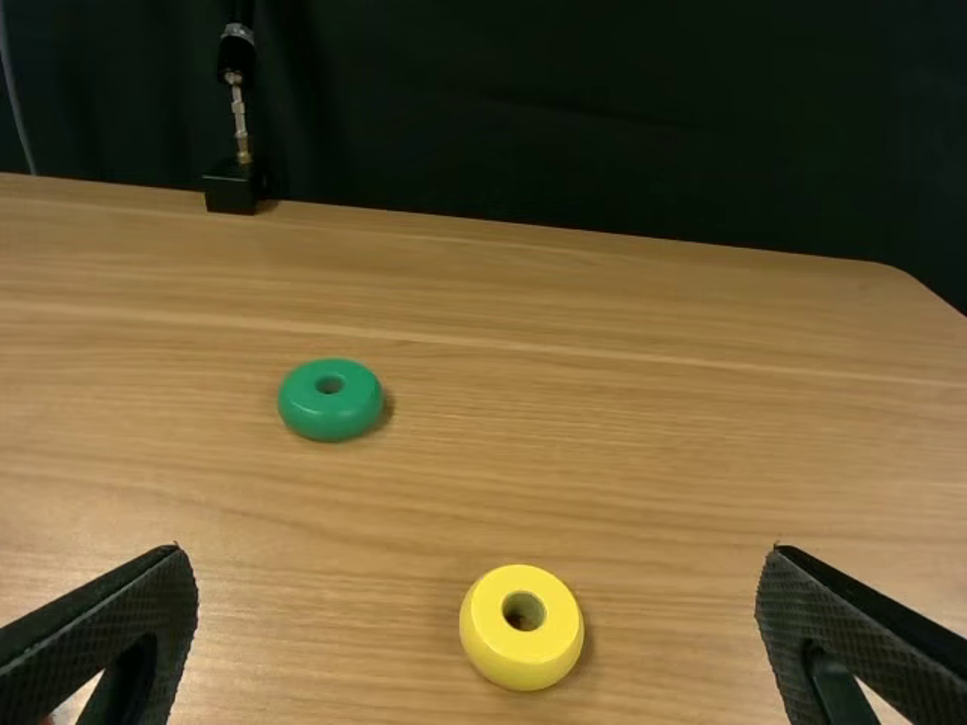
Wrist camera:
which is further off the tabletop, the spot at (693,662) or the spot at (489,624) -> The spot at (489,624)
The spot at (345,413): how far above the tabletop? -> 1.8 cm
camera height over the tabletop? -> 22.8 cm
